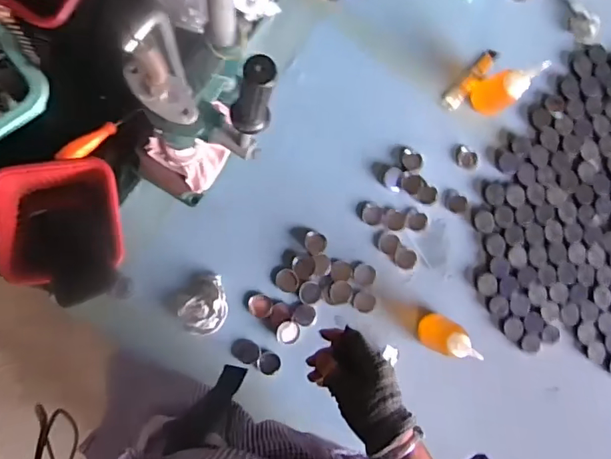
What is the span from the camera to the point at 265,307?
74.4 cm

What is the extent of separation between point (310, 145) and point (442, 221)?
0.783 ft

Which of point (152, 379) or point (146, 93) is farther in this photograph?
point (152, 379)

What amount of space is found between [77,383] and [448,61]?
1.31 m

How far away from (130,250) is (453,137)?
520 millimetres

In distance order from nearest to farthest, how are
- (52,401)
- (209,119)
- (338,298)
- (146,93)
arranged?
(146,93) < (209,119) < (338,298) < (52,401)

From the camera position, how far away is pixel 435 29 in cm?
79.0

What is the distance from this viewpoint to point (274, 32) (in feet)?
2.46

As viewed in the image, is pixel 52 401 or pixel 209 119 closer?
pixel 209 119

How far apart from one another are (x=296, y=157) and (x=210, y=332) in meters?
0.29

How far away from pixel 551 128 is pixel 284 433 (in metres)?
0.63

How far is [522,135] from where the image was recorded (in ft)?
2.62

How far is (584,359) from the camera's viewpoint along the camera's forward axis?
0.79 meters

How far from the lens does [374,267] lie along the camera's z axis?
30.03 inches

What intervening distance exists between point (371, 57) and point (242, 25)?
30.2 centimetres

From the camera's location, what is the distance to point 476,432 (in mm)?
826

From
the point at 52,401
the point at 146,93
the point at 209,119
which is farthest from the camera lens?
the point at 52,401

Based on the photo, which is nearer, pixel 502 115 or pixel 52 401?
pixel 502 115

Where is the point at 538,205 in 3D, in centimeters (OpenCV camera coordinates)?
(37.6, -3.8, 79.2)

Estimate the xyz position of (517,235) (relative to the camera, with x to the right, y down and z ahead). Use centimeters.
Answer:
(33.9, 1.0, 78.8)

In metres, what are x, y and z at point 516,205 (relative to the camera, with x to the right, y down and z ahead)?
(0.339, -0.038, 0.789)

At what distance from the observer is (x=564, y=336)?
0.79 metres

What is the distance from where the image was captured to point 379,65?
799mm
